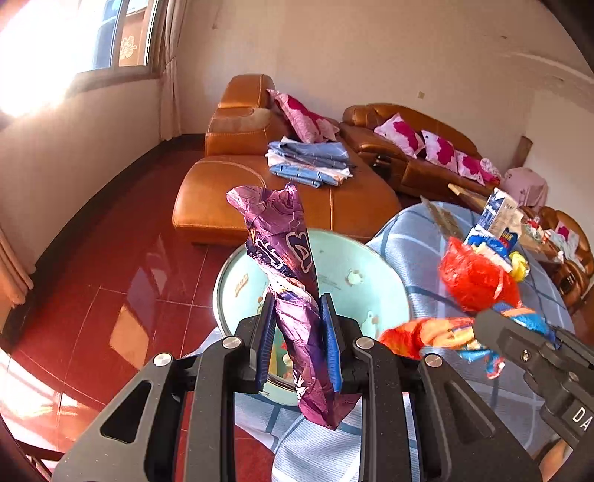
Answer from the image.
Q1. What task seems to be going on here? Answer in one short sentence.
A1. The gripper is moving a crumpled purple wrapper over or near a pale round basin.

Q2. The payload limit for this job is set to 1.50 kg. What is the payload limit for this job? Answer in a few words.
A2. 1.50 kg

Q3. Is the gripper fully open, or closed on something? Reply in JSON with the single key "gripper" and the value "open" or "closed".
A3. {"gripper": "closed"}

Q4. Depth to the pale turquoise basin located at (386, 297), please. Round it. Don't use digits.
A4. Twenty-seven centimetres.

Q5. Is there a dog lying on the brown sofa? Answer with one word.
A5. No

